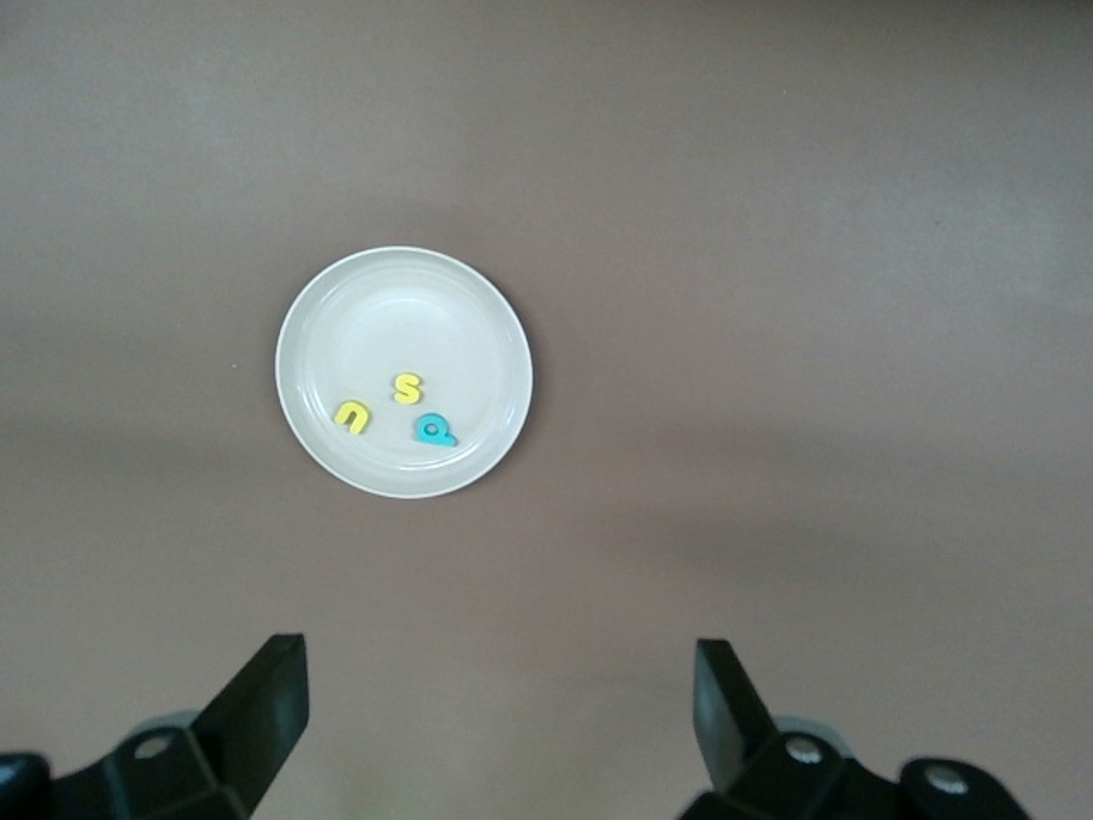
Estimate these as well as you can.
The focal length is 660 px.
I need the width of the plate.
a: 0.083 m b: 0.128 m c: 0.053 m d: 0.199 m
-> d
